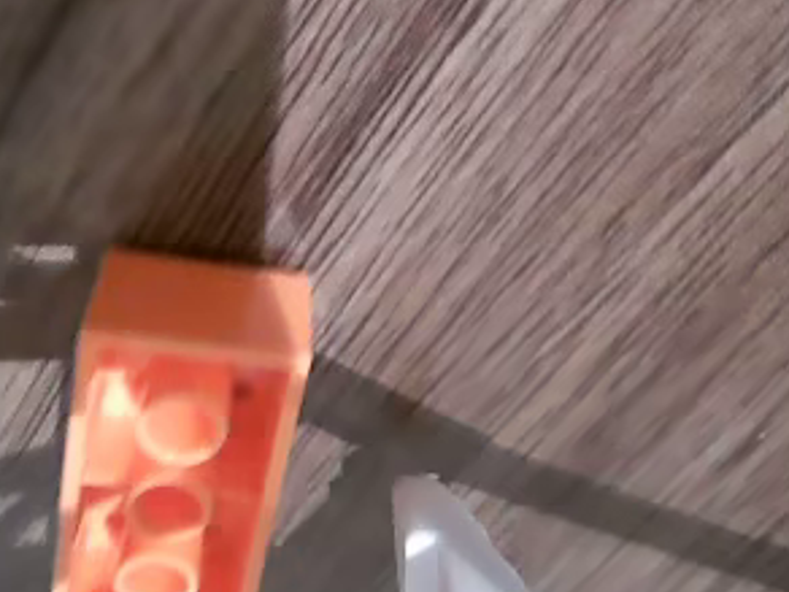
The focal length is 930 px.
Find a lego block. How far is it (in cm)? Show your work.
Location: (174, 458)
Endpoints: (66, 444), (284, 472)
Size in the image = √((284 - 66)² + (472 - 444)²) = 220 px
Physical size ≈ 1.6 cm
Depth = focal length · physical size / size in the image = 930 · 1.6 / 220 = 6.8 cm
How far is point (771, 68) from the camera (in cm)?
6.8
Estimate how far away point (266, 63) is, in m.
0.068
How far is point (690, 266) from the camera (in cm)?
7.5
